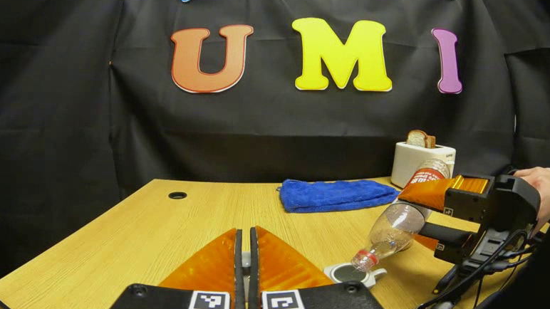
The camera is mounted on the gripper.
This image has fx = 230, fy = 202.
Of the spot at pixel x=59, y=160 and the spot at pixel x=107, y=45, the one farther from the camera is the spot at pixel x=107, y=45.
The camera depth at the spot at pixel x=209, y=46 is 714 mm.
The camera sees the spot at pixel x=153, y=34 at a depth of 687 mm.
The camera depth at the spot at pixel x=135, y=74 is 688 mm.
The range from the camera to the spot at pixel x=206, y=112 is 721 mm.
In the real scene, the spot at pixel x=135, y=74 and the spot at pixel x=209, y=46 are separated by 311 mm, point to point.
The photo places the spot at pixel x=377, y=186 at a depth of 615 mm.
